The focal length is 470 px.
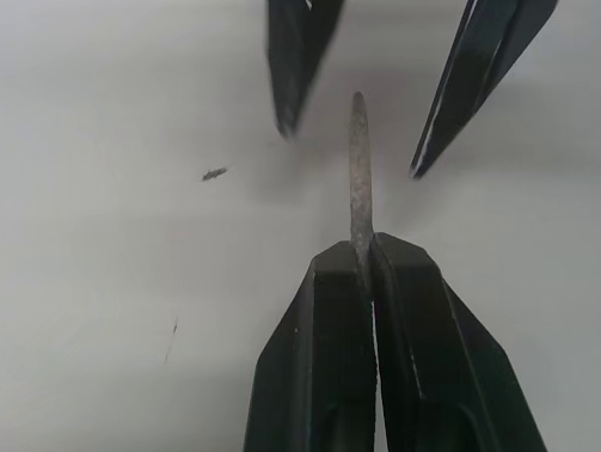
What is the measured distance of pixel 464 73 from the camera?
9.1 centimetres

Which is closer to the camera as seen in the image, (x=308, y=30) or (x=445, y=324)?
(x=445, y=324)

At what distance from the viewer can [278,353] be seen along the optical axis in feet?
0.22

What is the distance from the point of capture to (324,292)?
7.1 cm

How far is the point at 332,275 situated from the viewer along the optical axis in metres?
0.07

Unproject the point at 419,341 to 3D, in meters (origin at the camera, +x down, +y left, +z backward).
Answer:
(0.016, -0.016, -0.063)

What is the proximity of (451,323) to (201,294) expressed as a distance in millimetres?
72

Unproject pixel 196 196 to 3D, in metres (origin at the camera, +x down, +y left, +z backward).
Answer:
(-0.008, 0.029, -0.135)

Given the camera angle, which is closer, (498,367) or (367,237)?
(498,367)

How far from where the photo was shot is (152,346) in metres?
0.12

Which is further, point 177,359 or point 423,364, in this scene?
point 177,359

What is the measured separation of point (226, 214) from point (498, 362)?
8.4 cm

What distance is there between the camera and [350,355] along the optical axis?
0.202 ft

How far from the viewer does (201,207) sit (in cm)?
13.3

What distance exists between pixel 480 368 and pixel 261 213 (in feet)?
0.25

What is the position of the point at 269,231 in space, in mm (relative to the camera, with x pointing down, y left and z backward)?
(1, 8, -124)

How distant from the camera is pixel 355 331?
0.212ft

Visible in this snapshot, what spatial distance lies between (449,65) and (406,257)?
4.3cm

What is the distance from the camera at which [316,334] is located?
64 mm

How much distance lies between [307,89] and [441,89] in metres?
0.03
